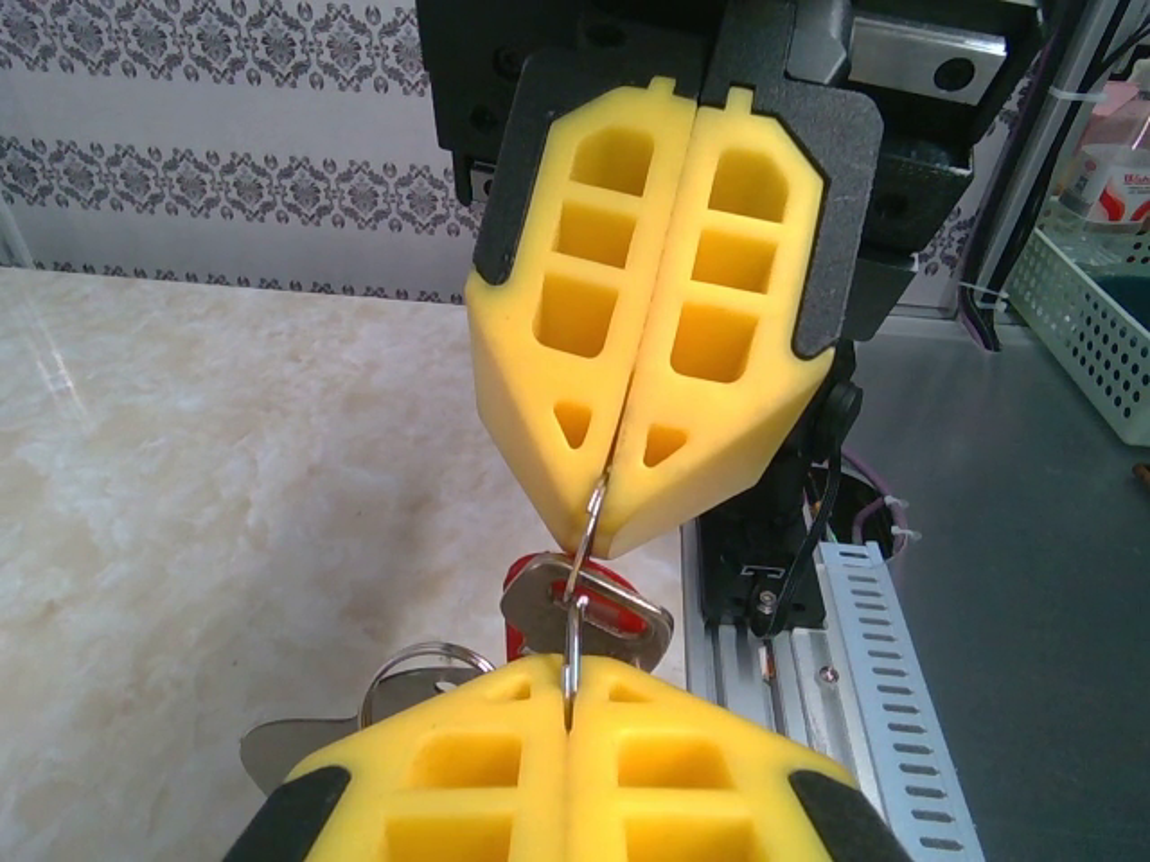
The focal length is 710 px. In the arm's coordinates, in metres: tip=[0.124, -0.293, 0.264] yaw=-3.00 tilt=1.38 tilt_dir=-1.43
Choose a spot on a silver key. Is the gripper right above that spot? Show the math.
Silver key: pixel (633, 624)
Spot straight below the gripper: below the picture
Offset right in the picture ≈ 0.010 m
Offset up in the picture ≈ 0.013 m
Picture right, in the arm's axes = (cos(yaw), sin(yaw)) = (cos(-3.00), sin(-3.00)) = (-0.990, -0.141)
Picture up, in the arm's axes = (-sin(yaw), cos(yaw)) = (0.141, -0.990)
Move = offset right · picture right + offset up · picture up = 0.010 · (-0.990, -0.141) + 0.013 · (0.141, -0.990) = (-0.008, -0.014) m
Target = tip + move = (0.124, -0.293) + (-0.008, -0.014) = (0.116, -0.307) m
Length of the move = √((-0.008)² + (-0.014)²) = 0.016 m
Lined up (within 0.02 m)? 0.016 < 0.02, so yes
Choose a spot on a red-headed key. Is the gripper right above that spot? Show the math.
Red-headed key: pixel (532, 593)
Spot straight below the gripper: below the picture
Offset right in the picture ≈ -0.006 m
Offset up in the picture ≈ 0.017 m
Picture right, in the arm's axes = (cos(yaw), sin(yaw)) = (cos(-3.00), sin(-3.00)) = (-0.990, -0.141)
Picture up, in the arm's axes = (-sin(yaw), cos(yaw)) = (0.141, -0.990)
Move = offset right · picture right + offset up · picture up = -0.006 · (-0.990, -0.141) + 0.017 · (0.141, -0.990) = (0.008, -0.016) m
Target = tip + move = (0.124, -0.293) + (0.008, -0.016) = (0.132, -0.309) m
Length of the move = √(0.008² + (-0.016)²) = 0.018 m
Lined up (within 0.02 m)? 0.018 < 0.02, so yes
